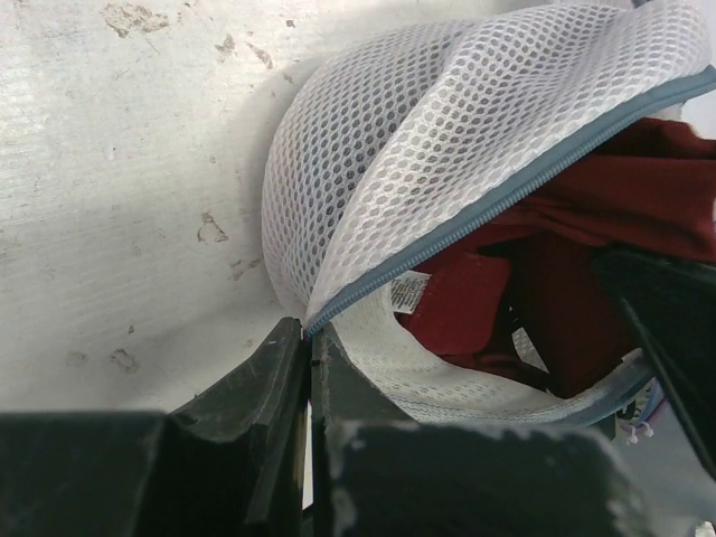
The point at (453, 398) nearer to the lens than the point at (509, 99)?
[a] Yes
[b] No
[b]
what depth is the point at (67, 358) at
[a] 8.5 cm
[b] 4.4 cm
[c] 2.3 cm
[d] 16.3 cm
[d]
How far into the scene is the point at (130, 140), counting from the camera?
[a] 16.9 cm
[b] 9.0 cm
[a]
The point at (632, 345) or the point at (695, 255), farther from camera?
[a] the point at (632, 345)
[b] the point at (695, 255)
[a]
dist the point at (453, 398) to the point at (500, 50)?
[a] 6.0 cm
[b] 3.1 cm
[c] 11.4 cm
[c]
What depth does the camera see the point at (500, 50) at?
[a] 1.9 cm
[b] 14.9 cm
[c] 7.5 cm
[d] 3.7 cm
[b]
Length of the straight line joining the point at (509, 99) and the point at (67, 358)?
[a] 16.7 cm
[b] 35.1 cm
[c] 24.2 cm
[a]
